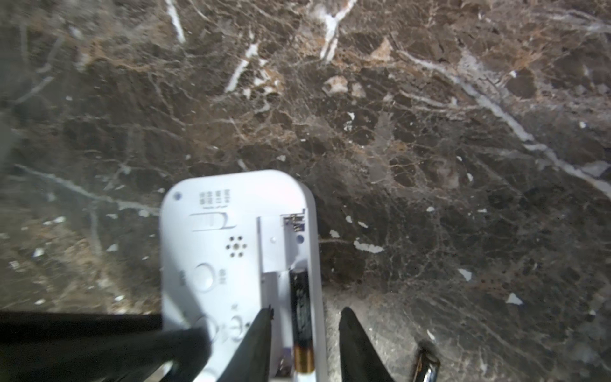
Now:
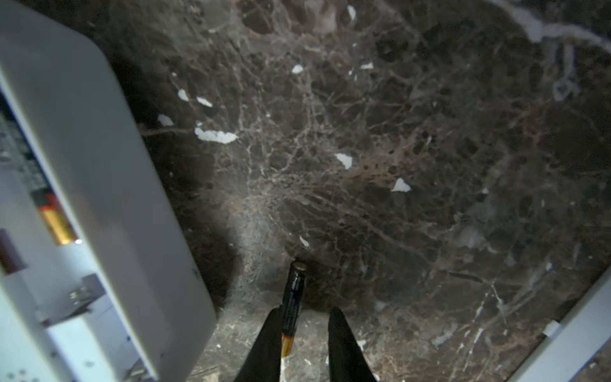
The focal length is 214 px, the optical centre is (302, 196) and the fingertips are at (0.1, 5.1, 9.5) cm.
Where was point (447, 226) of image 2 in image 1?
[560, 339]
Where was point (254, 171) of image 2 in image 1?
[393, 274]
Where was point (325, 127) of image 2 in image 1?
[450, 248]
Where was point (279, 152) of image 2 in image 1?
[414, 263]
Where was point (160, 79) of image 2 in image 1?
[335, 208]
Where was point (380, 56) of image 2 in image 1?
[492, 205]
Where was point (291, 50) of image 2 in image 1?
[426, 197]
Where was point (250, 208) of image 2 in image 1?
[388, 302]
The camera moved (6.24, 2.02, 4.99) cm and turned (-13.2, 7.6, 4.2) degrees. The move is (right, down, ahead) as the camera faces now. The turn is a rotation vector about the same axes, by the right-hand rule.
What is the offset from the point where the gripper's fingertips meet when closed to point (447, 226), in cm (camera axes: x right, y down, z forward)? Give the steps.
Match in image 1: (560, 339)
Lens distortion: small
Corrected for the turn = (560, 339) rotated by (13.2, -7.6, -4.2) degrees = (486, 250)
Disparity in x = 486 − 447 = 39 px
Pixels from centre = 486 − 302 = 184 px
Depth = (focal length × move right − pixels from centre × move ahead) ÷ disparity = (214 × 6.24 − 184 × 4.99) ÷ 39 = (1335.36 − 918.16) ÷ 39 = 417.2 ÷ 39 = 10.7 cm
Right of the camera = (x − centre x) × depth ÷ focal length = (447 − 302) × 10.7 ÷ 214 = 7.2 cm
Down from the camera = (y − centre y) × depth ÷ focal length = (226 − 196) × 10.7 ÷ 214 = 1.5 cm
Offset = (right, down, depth) − fingertips = (7.2, 1.5, 10.7) − (0.1, 5.1, 9.5) = (7.1, -3.6, 1.2) cm
Between the fingers? no
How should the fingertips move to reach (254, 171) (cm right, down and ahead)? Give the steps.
Match in image 1: (393, 274)
Lens distortion: small
Corrected for the turn = (393, 274) rotated by (13.2, -7.6, -4.2) degrees = (361, 214)
Disparity in x = 361 − 254 = 107 px
Pixels from centre = 361 − 302 = 59 px
Depth = (focal length × move right − pixels from centre × move ahead) ÷ disparity = (214 × 6.24 − 59 × 4.99) ÷ 107 = (1335.36 − 294.41) ÷ 107 = 1040.95 ÷ 107 = 9.7 cm
Right of the camera = (x − centre x) × depth ÷ focal length = (254 − 302) × 9.7 ÷ 214 = -2.2 cm
Down from the camera = (y − centre y) × depth ÷ focal length = (171 − 196) × 9.7 ÷ 214 = -1.1 cm
Offset = (right, down, depth) − fingertips = (-2.2, -1.1, 9.7) − (0.1, 5.1, 9.5) = (-2.3, -6.2, 0.2) cm
Between the fingers? no
